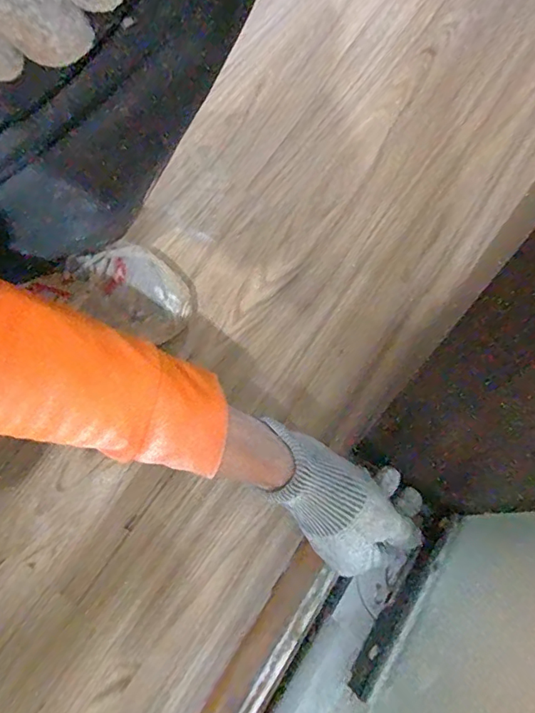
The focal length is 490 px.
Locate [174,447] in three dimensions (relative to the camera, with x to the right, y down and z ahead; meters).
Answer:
(-0.064, 0.062, 0.333)

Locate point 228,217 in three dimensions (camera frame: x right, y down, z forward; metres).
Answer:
(-0.047, -0.166, 0.585)

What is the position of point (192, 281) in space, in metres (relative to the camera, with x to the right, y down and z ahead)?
(-0.084, -0.084, 0.541)

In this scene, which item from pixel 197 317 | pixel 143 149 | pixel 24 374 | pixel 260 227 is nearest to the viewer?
pixel 24 374

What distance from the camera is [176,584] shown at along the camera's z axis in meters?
0.438

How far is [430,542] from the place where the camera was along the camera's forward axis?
16.26 inches

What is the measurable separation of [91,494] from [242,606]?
172 millimetres

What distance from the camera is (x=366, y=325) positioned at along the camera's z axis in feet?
1.706

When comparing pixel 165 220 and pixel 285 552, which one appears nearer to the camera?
pixel 285 552

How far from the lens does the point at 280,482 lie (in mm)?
349

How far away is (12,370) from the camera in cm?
30.1

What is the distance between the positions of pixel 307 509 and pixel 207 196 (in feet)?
1.309

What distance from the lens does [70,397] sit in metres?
0.314

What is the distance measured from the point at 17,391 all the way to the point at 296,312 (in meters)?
0.307

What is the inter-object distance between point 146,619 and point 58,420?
8.81 inches

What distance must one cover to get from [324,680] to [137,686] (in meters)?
0.155

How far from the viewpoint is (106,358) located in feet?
1.091

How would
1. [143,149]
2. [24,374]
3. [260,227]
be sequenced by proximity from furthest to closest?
[260,227], [143,149], [24,374]

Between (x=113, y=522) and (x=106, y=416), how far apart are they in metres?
0.180

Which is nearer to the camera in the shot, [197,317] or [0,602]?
[0,602]

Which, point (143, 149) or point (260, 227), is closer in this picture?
point (143, 149)

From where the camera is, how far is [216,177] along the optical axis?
0.606 m

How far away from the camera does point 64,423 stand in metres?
0.312
